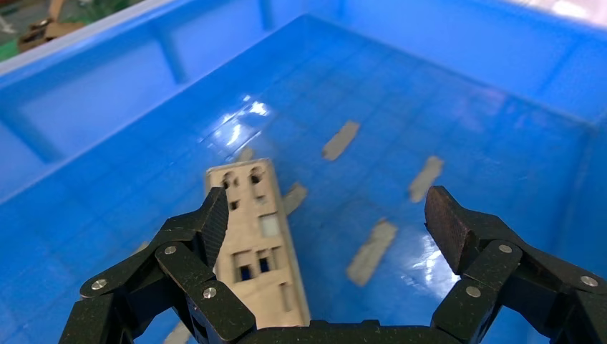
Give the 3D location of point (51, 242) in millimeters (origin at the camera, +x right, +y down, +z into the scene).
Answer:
(-183, 48, 224)

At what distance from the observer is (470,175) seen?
257mm

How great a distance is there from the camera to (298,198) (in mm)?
248

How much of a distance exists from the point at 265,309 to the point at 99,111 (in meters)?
0.22

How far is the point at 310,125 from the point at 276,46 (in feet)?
0.43

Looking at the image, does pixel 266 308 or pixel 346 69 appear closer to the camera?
pixel 266 308

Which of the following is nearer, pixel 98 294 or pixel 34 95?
pixel 98 294

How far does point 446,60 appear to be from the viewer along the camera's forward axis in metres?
0.32

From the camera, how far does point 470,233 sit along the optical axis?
0.389ft

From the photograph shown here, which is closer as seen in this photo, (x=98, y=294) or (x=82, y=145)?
(x=98, y=294)

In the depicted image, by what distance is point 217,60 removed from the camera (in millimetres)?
334

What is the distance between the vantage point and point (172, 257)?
103 mm

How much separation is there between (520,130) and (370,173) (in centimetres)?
15.0

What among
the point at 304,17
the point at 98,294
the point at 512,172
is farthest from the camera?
the point at 304,17

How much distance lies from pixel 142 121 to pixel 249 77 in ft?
0.38

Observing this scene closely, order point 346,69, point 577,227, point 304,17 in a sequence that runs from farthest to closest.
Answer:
point 304,17 > point 346,69 > point 577,227

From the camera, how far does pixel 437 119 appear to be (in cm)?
29.3

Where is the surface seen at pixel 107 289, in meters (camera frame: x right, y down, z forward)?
(-0.058, 0.033, 0.091)

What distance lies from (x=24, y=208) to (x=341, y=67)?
12.32 inches

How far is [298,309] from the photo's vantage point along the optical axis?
0.597 ft

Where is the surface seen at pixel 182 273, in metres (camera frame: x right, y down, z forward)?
(-0.038, 0.030, 0.096)

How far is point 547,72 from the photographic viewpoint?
27.6cm

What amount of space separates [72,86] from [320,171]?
205 mm
